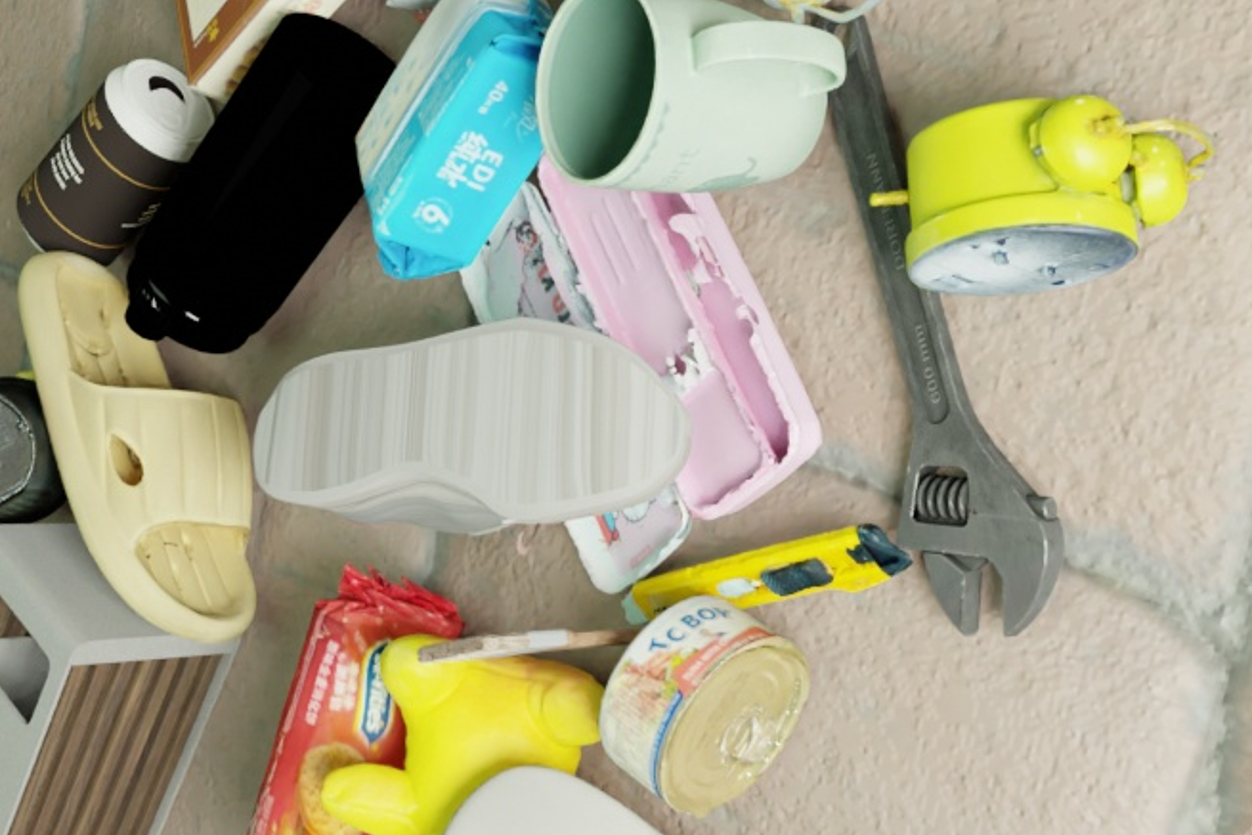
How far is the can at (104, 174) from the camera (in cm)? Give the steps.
Edge pixels: (181, 72), (46, 252)
True size parallel to the image plane ≈ 13.5 cm
Size in pixels = √((181 - 46)² + (252 - 72)²) = 225 px
Focal length ≈ 1750 px
Distance = focal length · true size / size in pixels = 1750 · 13.5 / 225 = 105.0 cm
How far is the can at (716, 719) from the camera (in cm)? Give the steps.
Edge pixels: (758, 621), (641, 785)
True size parallel to the image plane ≈ 8.5 cm
Size in pixels = √((758 - 641)² + (785 - 621)²) = 201 px
Distance = focal length · true size / size in pixels = 1750 · 8.5 / 201 = 74.0 cm
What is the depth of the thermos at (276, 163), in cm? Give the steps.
Edge pixels: (364, 36), (171, 342)
True size parallel to the image plane ≈ 19.6 cm
Size in pixels = √((364 - 171)² + (342 - 36)²) = 362 px
Distance = focal length · true size / size in pixels = 1750 · 19.6 / 362 = 94.8 cm
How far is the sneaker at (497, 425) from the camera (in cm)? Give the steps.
Edge pixels: (254, 461), (680, 401)
True size parallel to the image plane ≈ 20.0 cm
Size in pixels = √((680 - 254)² + (461 - 401)²) = 430 px
Distance = focal length · true size / size in pixels = 1750 · 20.0 / 430 = 81.4 cm
